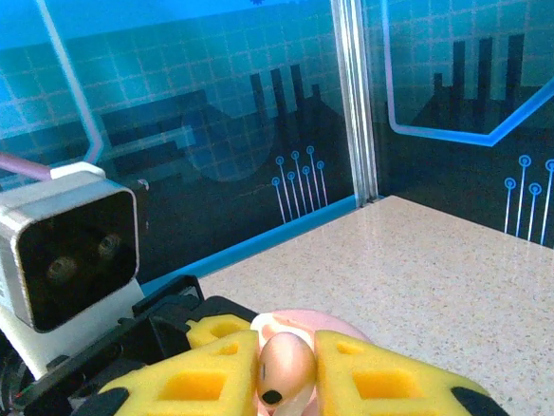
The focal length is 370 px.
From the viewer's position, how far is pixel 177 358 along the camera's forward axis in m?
0.07

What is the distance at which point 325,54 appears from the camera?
0.74 metres

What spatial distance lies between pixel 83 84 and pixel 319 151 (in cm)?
45.2

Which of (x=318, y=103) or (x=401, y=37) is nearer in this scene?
(x=401, y=37)

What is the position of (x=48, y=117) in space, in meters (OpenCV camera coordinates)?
(-0.339, -0.135, 0.552)

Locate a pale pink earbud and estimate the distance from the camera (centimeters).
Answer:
(285, 367), 8.4 centimeters

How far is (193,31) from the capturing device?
24.19 inches

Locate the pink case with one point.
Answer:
(308,324)

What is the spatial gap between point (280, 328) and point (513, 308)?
17.42 inches

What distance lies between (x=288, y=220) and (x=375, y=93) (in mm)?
319

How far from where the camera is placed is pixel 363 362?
72 millimetres

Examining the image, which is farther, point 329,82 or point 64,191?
point 329,82

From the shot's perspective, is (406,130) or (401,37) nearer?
(401,37)

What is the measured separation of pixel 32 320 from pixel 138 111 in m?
0.55

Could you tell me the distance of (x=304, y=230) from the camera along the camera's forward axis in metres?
0.77

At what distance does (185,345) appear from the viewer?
145 millimetres

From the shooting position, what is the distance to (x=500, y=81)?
525mm

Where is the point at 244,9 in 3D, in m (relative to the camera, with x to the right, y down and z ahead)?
(-0.057, -0.342, 0.642)

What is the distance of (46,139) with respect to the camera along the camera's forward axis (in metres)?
0.56
